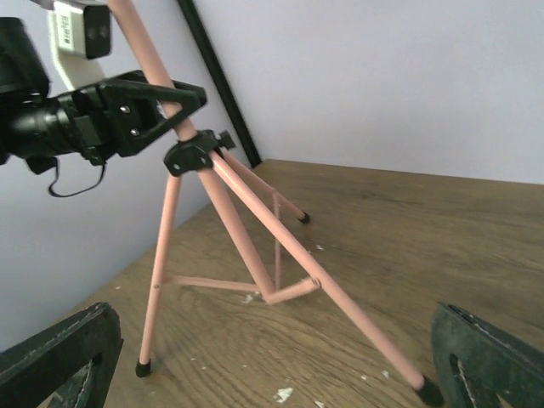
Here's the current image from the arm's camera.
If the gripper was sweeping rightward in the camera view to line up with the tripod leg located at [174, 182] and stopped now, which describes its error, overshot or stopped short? overshot
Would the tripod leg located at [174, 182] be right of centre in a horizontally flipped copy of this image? yes
